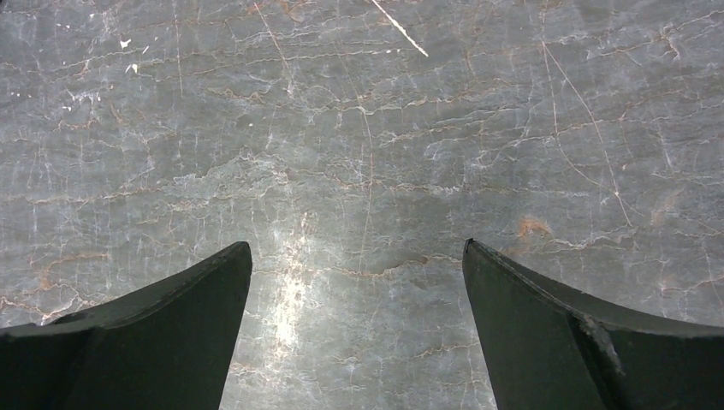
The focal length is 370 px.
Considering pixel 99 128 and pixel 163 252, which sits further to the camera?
pixel 99 128

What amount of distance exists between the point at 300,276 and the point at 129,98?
0.686 feet

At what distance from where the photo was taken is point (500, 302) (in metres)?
0.110

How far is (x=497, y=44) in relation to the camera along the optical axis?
24.6 centimetres

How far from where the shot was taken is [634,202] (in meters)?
0.222

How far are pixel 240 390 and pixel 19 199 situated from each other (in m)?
0.262

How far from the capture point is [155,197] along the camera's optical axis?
29.3 cm

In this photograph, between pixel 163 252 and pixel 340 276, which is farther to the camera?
pixel 163 252

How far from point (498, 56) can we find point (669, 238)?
0.499ft

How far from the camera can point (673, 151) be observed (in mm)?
220

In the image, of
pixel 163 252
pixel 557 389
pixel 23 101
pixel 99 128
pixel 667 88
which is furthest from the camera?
pixel 23 101

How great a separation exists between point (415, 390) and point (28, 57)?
0.432 m

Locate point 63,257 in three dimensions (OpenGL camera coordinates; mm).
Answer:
(-252, -44, -308)

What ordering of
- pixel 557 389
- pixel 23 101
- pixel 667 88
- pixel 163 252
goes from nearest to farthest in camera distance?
pixel 557 389, pixel 667 88, pixel 163 252, pixel 23 101

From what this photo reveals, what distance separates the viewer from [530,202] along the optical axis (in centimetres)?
23.5

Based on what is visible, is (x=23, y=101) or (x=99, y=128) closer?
(x=99, y=128)

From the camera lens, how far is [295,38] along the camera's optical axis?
278 mm

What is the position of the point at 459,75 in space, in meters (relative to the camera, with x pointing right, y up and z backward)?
(0.066, 0.087, -0.250)

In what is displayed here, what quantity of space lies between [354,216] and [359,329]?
0.077 metres

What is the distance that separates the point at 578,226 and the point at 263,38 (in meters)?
0.259

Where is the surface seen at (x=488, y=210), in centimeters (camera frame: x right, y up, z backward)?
(8.2, -0.3, -24.0)

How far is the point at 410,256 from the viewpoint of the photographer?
24.8cm

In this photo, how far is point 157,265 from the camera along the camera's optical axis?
0.946 ft
